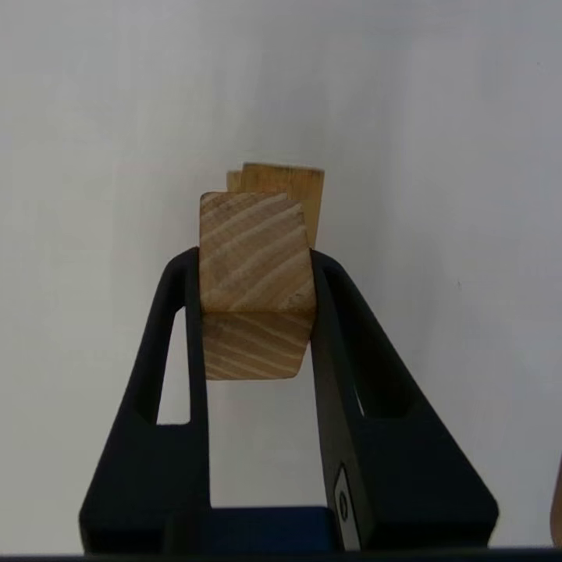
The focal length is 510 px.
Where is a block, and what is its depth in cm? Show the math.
Position in the image: (255, 266)
Edges: (199, 286), (314, 286)
Span in the image = 314 − 199 = 115 px
Physical span ≈ 2.4 cm
Distance from the camera = focal length × physical span ÷ span in the image = 510 × 2.4 ÷ 115 = 10.6 cm
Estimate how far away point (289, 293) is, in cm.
10.6
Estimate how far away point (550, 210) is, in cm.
22.9
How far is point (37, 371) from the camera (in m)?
0.24
